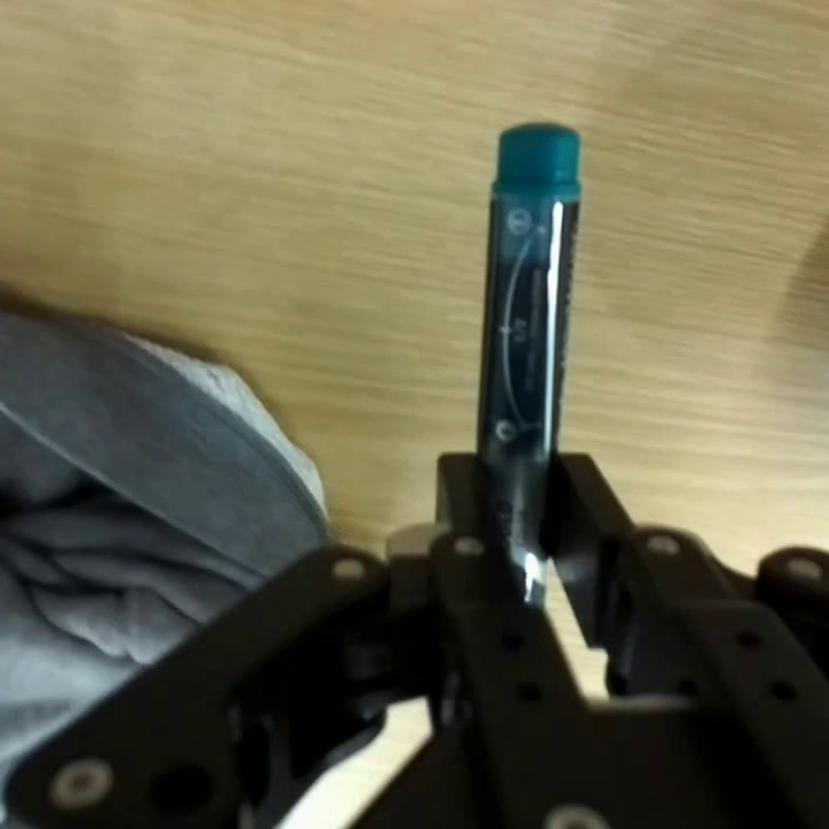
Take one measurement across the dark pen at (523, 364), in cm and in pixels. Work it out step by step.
Actual size ≈ 1.5 cm
Endpoints: (482, 361), (564, 368)
Apparent size = √((564 − 482)² + (368 − 361)²) = 82 px
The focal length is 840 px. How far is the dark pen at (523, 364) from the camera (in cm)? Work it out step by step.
Depth = focal length × actual size ÷ apparent size = 840 × 1.5 ÷ 82 = 15.4 cm
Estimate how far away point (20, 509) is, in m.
0.276
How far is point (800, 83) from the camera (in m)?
0.225
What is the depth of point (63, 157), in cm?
23.4
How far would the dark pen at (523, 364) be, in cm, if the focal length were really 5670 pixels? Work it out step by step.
Depth = focal length × actual size ÷ apparent size = 5670 × 1.5 ÷ 82 = 103.7 cm
